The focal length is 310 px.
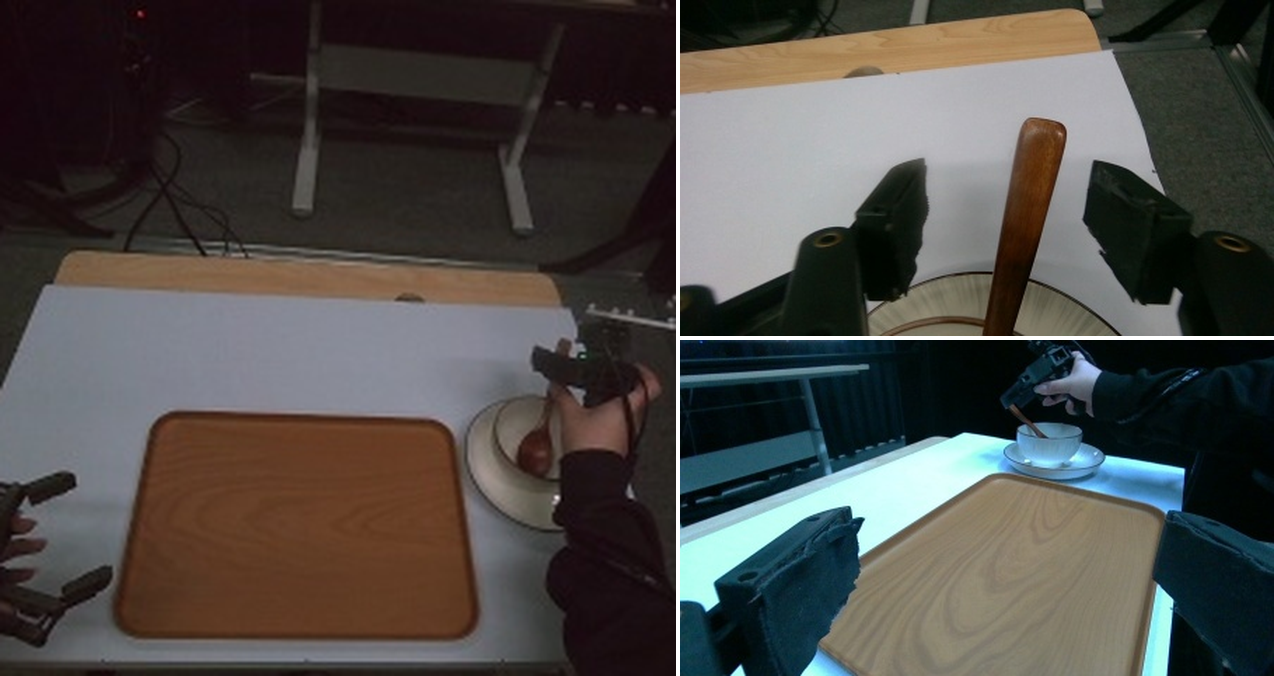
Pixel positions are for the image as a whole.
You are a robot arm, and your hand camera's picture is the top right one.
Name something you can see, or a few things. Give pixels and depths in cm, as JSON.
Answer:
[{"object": "spoon handle", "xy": [1026, 223], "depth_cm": 8.7}]

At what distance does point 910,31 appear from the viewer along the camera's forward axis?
357 millimetres

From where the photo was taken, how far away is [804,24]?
145.1cm

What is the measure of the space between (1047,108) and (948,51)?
0.144 meters

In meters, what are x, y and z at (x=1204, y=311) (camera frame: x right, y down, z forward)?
(0.040, 0.026, 0.054)

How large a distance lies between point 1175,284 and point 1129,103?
0.682 feet

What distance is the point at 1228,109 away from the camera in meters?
0.980

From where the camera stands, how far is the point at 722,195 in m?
0.247

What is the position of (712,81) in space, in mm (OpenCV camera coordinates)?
(-309, -101, 354)

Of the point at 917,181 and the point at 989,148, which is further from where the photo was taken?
the point at 989,148

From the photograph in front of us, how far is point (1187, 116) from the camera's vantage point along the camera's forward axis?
0.986m

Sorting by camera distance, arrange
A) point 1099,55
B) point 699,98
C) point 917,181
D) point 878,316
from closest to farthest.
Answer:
point 917,181 < point 878,316 < point 1099,55 < point 699,98

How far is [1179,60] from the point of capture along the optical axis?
3.624 ft

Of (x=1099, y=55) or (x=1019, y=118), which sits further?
(x=1099, y=55)

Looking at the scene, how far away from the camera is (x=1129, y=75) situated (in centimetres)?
109.7

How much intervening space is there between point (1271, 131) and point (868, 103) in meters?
1.180

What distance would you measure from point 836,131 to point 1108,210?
9.66 inches

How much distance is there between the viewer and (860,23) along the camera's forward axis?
1426mm
